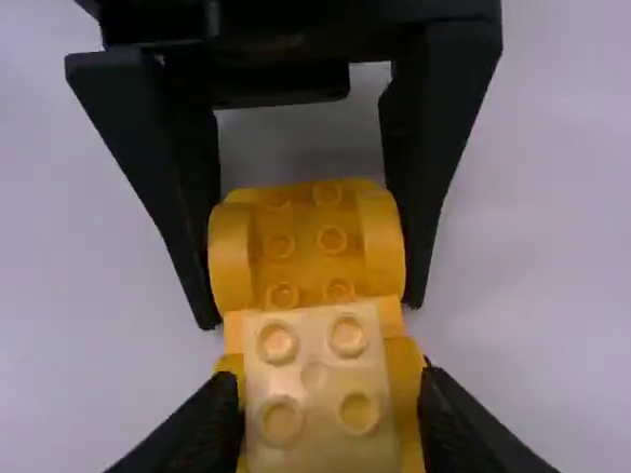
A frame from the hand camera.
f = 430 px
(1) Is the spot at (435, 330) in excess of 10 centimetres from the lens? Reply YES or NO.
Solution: YES
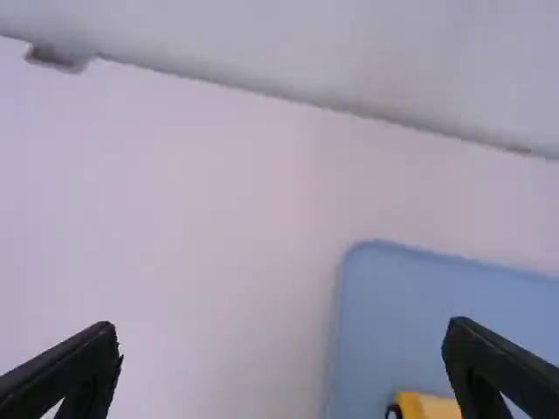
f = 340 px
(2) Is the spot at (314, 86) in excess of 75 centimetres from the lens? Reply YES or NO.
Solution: NO
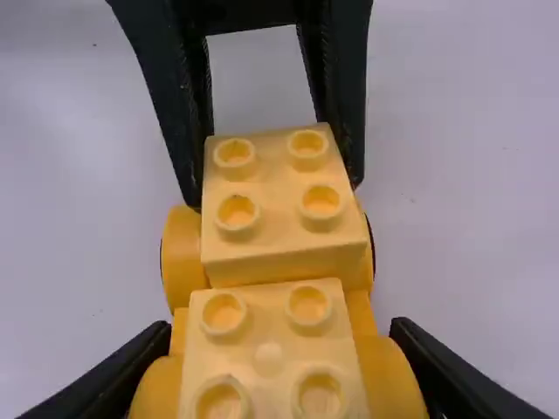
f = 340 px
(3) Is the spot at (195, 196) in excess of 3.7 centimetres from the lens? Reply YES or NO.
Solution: YES
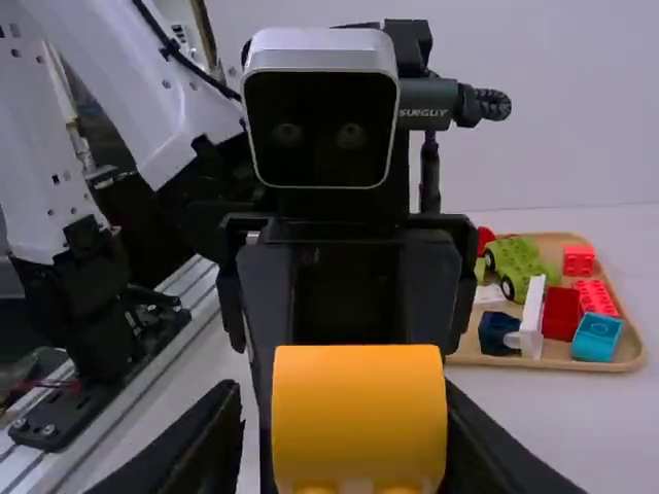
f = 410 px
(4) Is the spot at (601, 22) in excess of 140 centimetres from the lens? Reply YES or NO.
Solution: NO
